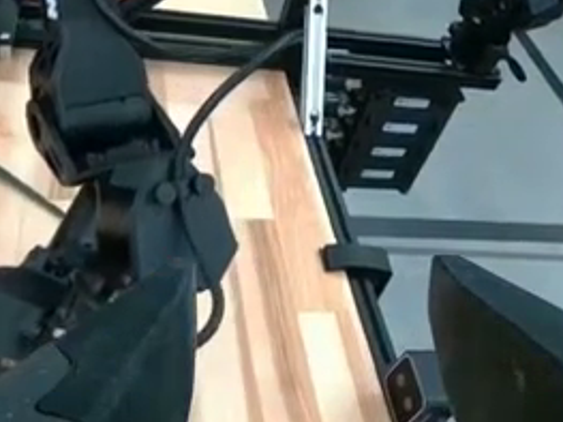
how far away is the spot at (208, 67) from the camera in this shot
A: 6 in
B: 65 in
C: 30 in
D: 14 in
C: 30 in

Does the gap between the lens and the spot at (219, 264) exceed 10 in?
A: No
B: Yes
B: Yes

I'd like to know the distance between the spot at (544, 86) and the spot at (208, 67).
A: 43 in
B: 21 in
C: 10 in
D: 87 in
D: 87 in

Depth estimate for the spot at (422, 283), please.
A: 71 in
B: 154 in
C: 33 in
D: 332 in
A: 71 in

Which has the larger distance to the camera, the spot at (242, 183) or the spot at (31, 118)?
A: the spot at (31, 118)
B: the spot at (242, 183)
B: the spot at (242, 183)

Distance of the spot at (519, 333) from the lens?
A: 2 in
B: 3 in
B: 3 in

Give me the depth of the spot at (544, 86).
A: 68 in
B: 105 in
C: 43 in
B: 105 in

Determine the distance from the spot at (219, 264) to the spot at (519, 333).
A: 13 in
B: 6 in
A: 13 in

